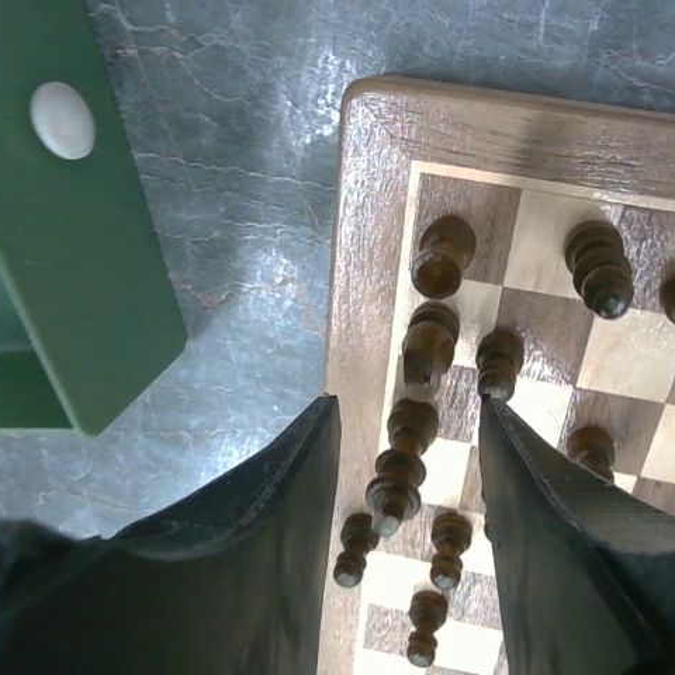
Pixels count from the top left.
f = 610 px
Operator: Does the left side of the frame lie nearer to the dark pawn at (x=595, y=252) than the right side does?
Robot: no
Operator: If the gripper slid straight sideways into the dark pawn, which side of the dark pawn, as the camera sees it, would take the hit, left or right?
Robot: left
